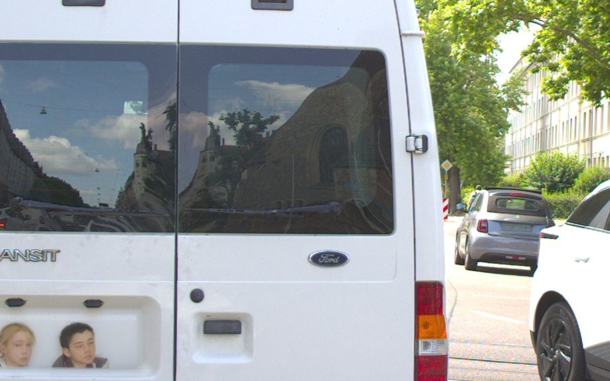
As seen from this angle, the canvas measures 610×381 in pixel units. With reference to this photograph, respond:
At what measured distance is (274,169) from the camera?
848 cm

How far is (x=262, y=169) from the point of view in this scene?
848 centimetres

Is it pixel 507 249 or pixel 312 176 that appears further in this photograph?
pixel 507 249

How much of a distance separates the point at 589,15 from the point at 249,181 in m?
50.8

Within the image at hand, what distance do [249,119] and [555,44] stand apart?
2075 inches

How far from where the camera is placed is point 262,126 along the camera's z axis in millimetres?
8450

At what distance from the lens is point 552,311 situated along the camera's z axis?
11.6 metres

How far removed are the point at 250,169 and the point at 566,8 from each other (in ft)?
138

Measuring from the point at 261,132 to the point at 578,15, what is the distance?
167 feet

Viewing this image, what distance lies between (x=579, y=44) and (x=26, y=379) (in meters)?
60.6

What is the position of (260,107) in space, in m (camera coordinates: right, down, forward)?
(-0.21, -0.39, 8.47)

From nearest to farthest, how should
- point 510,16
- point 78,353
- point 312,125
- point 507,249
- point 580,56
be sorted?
point 78,353, point 312,125, point 507,249, point 510,16, point 580,56

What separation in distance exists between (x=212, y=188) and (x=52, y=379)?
2.67 metres

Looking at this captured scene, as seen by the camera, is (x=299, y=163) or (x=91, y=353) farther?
(x=299, y=163)

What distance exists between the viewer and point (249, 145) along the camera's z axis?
8.49 m

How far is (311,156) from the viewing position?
333 inches

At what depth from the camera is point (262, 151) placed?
8.44 m

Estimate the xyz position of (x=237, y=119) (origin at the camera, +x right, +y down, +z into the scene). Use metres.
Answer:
(-0.32, -0.33, 8.40)

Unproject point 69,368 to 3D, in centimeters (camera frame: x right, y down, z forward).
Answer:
(-77, 58, 585)

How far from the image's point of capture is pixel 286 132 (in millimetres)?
8527

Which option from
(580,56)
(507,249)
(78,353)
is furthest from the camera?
(580,56)

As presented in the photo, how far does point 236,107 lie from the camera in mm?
8378
